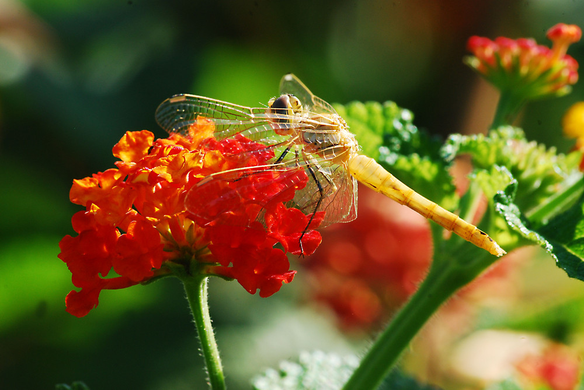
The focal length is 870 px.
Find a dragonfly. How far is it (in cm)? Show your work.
Location: (307, 152)
Endpoints: (173, 97), (503, 251)
Span in pixels = √((503 - 173)² + (251 - 97)²) = 364 px
Physical span ≈ 5.3 cm
Distance from the camera = focal length · physical span / span in pixels = 870 · 5.3 / 364 = 12.7 cm
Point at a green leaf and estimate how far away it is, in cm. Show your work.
Location: (519, 162)
Endpoints: (449, 137), (572, 182)
Span in pixels = √((572 - 449)² + (182 - 137)²) = 131 px
Physical span ≈ 2.0 cm
Distance from the camera = focal length · physical span / span in pixels = 870 · 2.0 / 131 = 13.3 cm
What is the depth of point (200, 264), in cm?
11.2
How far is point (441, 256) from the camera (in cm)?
13.2
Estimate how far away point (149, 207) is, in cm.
10.9
